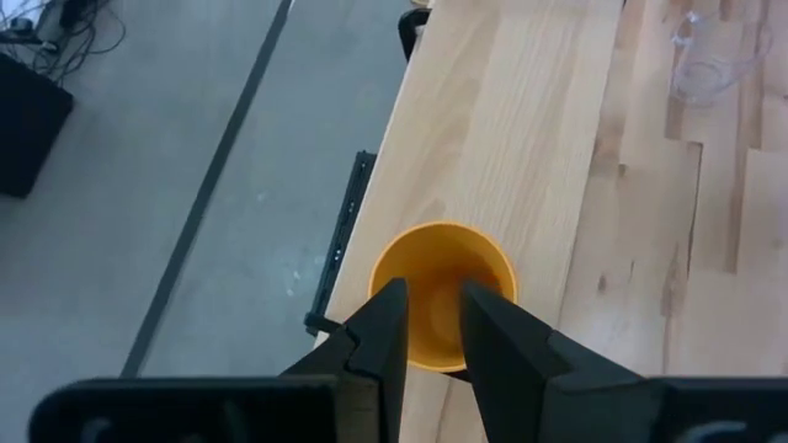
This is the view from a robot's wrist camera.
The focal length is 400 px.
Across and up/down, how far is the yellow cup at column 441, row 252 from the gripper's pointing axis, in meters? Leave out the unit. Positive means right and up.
(+0.018, -0.052)
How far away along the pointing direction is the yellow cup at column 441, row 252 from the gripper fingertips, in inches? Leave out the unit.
5.7
